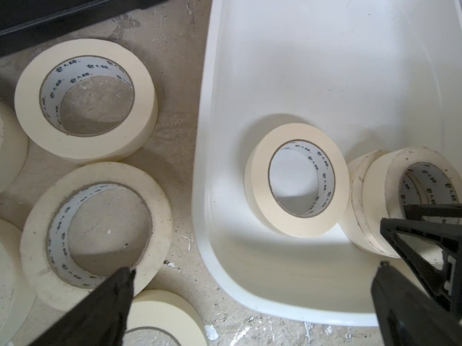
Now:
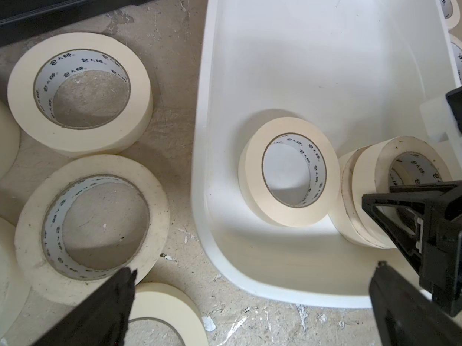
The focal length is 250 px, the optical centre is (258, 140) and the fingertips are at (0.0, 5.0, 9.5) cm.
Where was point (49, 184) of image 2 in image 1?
[53, 192]
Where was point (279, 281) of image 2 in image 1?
[284, 295]
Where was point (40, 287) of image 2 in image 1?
[44, 295]
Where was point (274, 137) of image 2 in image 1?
[281, 143]
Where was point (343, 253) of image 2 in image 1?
[355, 263]
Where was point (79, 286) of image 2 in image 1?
[82, 294]
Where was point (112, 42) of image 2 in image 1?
[117, 47]
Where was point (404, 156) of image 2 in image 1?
[415, 166]
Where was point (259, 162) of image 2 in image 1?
[265, 169]
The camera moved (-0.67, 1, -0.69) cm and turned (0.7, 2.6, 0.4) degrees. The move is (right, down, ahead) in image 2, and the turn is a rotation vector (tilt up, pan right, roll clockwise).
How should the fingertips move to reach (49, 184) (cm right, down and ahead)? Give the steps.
Match in image 1: (53, 192)
Lens distortion: small
Corrected for the turn = (53, 192) rotated by (-0.7, -2.6, -0.4) degrees = (33, 199)
Shift in x = 33 - 49 = -16 px
Pixels from centre = 33 - 258 = -225 px
Depth = (focal length * move right - pixels from centre * move ahead) / shift = (250 * (-0.67) - (-225) * (-0.69)) / (-16) = (-167.5 - 155.25) / (-16) = -322.75 / (-16) = 20.2 cm
Right of the camera ~ -17.0 cm
Down from the camera ~ 3.4 cm
Offset = (right, down, depth) - fingertips = (-17.0, 3.4, 20.2) - (0.0, 5.0, 9.5) = (-17.0, -1.6, 10.7) cm
Between the fingers? no
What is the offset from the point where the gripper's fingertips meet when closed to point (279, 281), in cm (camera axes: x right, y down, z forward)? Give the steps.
Match in image 1: (284, 295)
Lens distortion: small
Corrected for the turn = (284, 295) rotated by (-0.7, -2.6, -0.4) degrees = (274, 299)
Shift in y = 299 - 281 = 18 px
Pixels from centre = 299 - 140 = 159 px
Depth = (focal length * move down - pixels from centre * move ahead) / shift = (250 * 1 - 159 * (-0.69)) / 18 = (250 - (-109.71)) / 18 = 359.71 / 18 = 20.0 cm
Right of the camera ~ 1.7 cm
Down from the camera ~ 10.6 cm
Offset = (right, down, depth) - fingertips = (1.7, 10.6, 20.0) - (0.0, 5.0, 9.5) = (1.7, 5.6, 10.5) cm
Between the fingers? no
